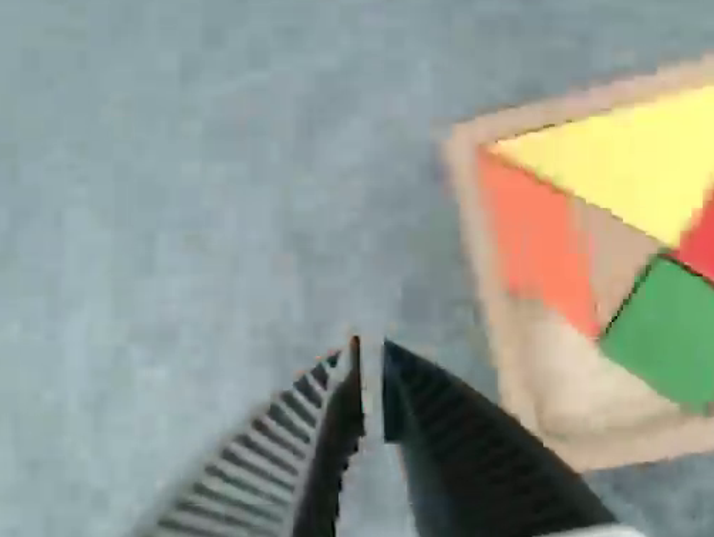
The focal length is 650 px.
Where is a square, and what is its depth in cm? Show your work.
Pixel: (677, 334)
Edges: (649, 382), (712, 286)
Span in pixels = √((712 - 649)² + (382 - 286)²) = 115 px
Real span ≈ 3.2 cm
Distance = focal length · real span / span in pixels = 650 · 3.2 / 115 = 18.1 cm
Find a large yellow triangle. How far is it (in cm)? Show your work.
Pixel: (646, 161)
Edges: (633, 106), (671, 245)
Span in pixels = √((671 - 633)² + (245 - 106)²) = 144 px
Real span ≈ 4.1 cm
Distance = focal length · real span / span in pixels = 650 · 4.1 / 144 = 18.5 cm
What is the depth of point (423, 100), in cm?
20.1
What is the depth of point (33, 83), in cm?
22.1
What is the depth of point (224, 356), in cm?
21.2
